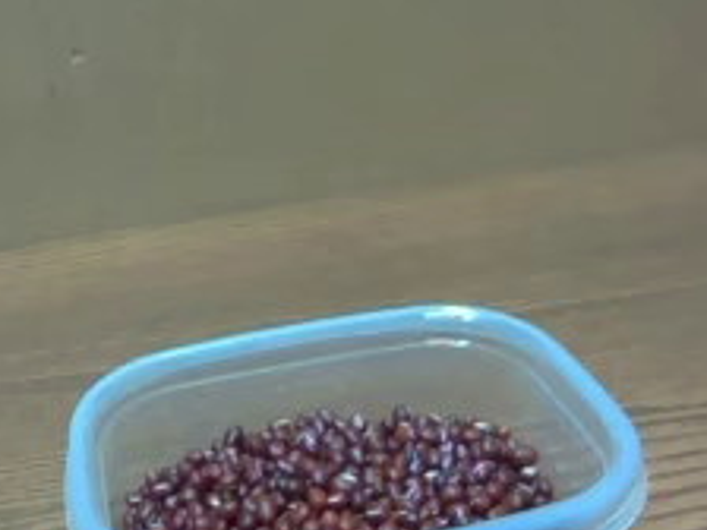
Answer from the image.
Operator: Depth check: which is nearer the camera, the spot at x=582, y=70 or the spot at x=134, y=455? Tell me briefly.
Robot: Going with the spot at x=134, y=455.
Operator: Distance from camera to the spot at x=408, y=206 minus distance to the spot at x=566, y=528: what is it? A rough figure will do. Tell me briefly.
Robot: The gap is 35 cm.
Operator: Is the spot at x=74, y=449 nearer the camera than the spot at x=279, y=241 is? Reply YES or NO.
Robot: YES
